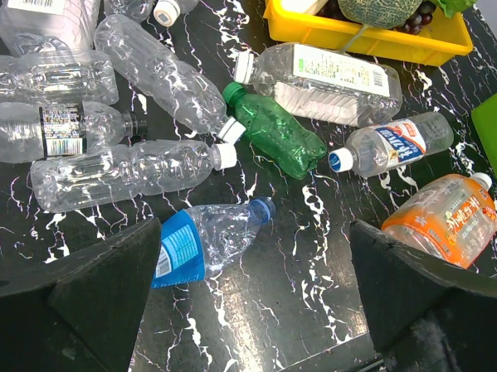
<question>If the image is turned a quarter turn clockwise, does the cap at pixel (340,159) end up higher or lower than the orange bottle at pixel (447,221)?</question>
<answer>higher</answer>
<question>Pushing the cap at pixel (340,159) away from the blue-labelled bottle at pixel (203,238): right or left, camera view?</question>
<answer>right</answer>
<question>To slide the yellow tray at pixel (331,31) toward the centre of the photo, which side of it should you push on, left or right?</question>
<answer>right</answer>
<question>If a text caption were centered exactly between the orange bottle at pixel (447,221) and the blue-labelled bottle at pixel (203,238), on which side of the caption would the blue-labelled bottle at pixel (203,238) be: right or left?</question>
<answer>left</answer>
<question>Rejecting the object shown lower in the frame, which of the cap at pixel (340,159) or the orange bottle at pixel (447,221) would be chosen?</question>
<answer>the cap</answer>
